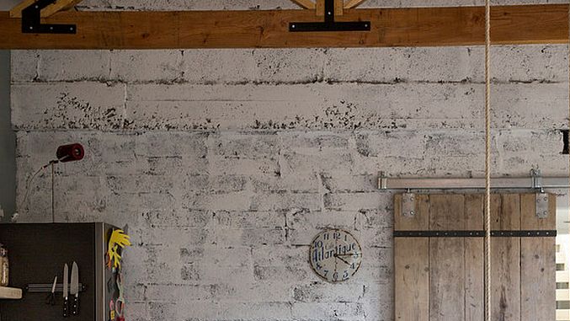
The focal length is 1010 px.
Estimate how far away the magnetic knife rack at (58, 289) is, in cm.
608.6
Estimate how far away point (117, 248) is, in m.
6.246
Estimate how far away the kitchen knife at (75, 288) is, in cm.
605.1
